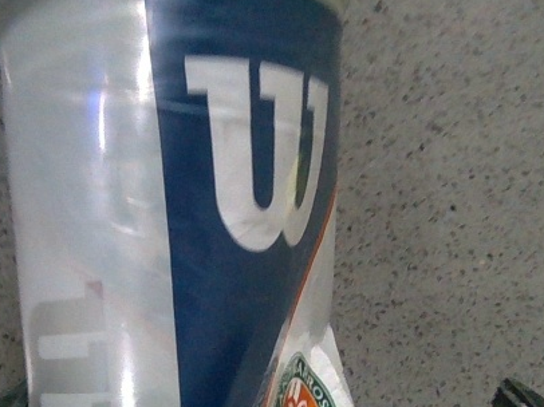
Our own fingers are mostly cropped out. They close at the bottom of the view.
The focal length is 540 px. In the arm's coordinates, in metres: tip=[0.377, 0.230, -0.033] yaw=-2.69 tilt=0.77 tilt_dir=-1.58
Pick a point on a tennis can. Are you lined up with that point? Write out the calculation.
Tennis can: pixel (190, 280)
Going straight down, the gripper lands at: (165, 376)
Offset right in the image ≈ -0.022 m (as if seen from straight overhead; perspective puts the point's pixel right of the landing spot)
Offset up in the image ≈ 0.016 m
Image right, in the arm's axes = (cos(yaw), sin(yaw)) = (cos(-2.69), sin(-2.69)) = (-0.900, -0.436)
Image up, in the arm's axes = (-sin(yaw), cos(yaw)) = (0.436, -0.900)
Move = offset right × image right + offset up × image up = -0.022 × (-0.900, -0.436) + 0.016 × (0.436, -0.900) = (0.027, -0.005) m
Target = tip + move = (0.377, 0.230) + (0.027, -0.005) = (0.404, 0.225) m
Distance to move = √(0.027² + (-0.005)²) = 0.027 m
Lined up (within 0.02 m)? 0.027 ≥ 0.02, so no
